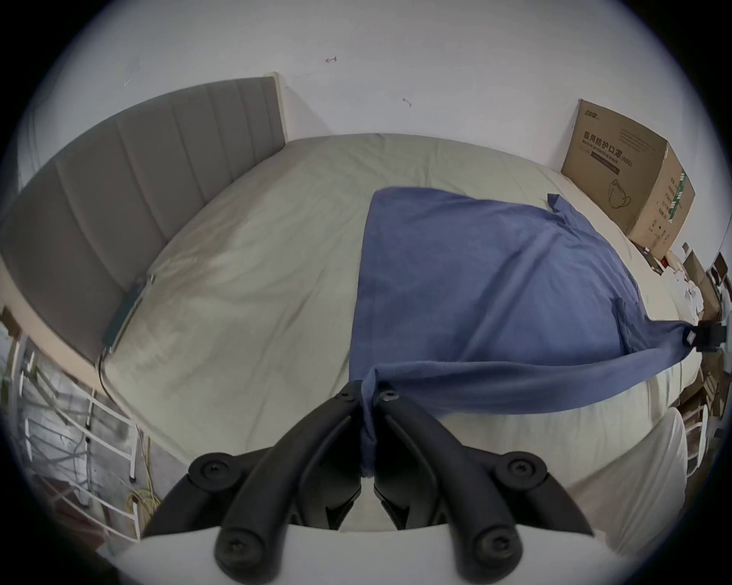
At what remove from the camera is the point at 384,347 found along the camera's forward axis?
0.200 meters

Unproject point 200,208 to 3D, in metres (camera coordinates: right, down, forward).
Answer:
(-0.445, -0.228, 0.443)

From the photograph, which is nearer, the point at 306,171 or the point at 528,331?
the point at 528,331

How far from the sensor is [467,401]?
5.14 inches

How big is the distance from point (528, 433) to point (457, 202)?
385mm

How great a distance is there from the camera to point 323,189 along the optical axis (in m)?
0.424

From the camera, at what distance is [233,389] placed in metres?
0.174

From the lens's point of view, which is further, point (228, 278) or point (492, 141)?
point (492, 141)

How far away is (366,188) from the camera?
0.417m

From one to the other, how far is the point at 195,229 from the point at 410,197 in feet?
1.538

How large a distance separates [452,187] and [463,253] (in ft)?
0.776

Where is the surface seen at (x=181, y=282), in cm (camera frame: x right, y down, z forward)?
(-30.0, -1.7, 26.9)

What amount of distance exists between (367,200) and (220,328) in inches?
12.58

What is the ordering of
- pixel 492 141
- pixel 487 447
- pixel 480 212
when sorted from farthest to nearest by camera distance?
1. pixel 492 141
2. pixel 480 212
3. pixel 487 447

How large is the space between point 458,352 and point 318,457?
17.1 centimetres

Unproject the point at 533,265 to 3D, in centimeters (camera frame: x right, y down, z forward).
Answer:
(24.7, -4.1, 25.9)

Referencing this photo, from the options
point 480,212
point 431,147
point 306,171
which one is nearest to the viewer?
point 480,212

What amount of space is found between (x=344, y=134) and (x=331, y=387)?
1.047m

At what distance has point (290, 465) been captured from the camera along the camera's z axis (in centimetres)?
4.8

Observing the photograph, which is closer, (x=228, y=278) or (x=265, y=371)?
(x=265, y=371)

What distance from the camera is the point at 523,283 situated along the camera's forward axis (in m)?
0.239

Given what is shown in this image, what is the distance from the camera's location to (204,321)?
0.224m

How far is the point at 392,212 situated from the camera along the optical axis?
1.148 feet
